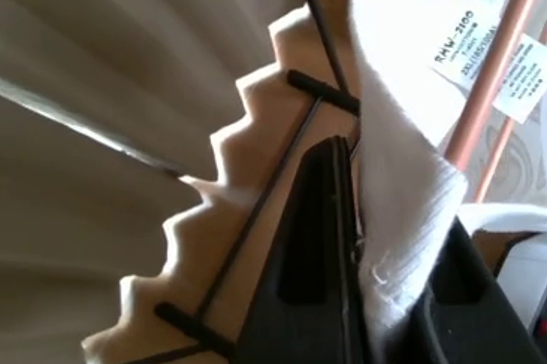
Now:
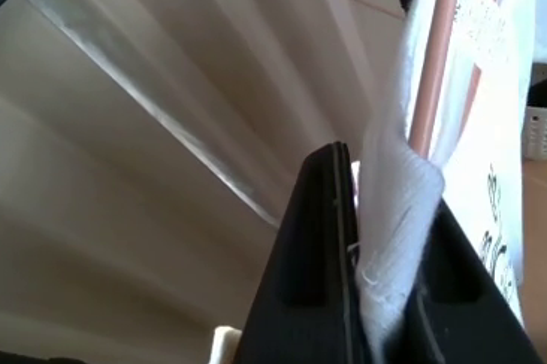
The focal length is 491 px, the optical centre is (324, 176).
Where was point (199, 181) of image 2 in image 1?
[56, 141]
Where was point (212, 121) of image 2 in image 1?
[55, 70]
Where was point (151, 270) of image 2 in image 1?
[24, 250]
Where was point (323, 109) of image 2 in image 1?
[191, 27]
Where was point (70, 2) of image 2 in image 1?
out of view
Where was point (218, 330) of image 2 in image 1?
[124, 280]
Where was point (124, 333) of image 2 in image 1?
[11, 320]
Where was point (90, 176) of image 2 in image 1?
out of view
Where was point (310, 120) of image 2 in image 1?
[177, 44]
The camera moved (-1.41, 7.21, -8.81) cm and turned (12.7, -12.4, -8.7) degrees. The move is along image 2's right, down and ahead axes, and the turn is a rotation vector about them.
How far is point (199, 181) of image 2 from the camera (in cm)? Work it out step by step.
Same point in image 1: (56, 141)
Lens distortion: small
Without the rotation = (56, 141) rotated by (-12.7, 12.4, 8.7) degrees = (180, 219)
Disparity in y = 219 - 181 = 38 px
Pixels from centre = 219 - 176 = 43 px
Depth = (focal length * move down - pixels from centre * move ahead) / disparity = (491 * 7.21 - 43 * (-8.81)) / 38 = (3540.11 - (-378.83)) / 38 = 3918.94 / 38 = 103.1 cm
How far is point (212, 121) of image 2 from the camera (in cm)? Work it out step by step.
Same point in image 1: (55, 70)
Lens distortion: small
Without the rotation = (55, 70) rotated by (-12.7, 12.4, 8.7) degrees = (194, 157)
Disparity in y = 157 - 121 = 36 px
Pixels from centre = 157 - 176 = -19 px
Depth = (focal length * move down - pixels from centre * move ahead) / disparity = (491 * 7.21 - (-19) * (-8.81)) / 36 = (3540.11 - 167.39) / 36 = 3372.72 / 36 = 93.7 cm
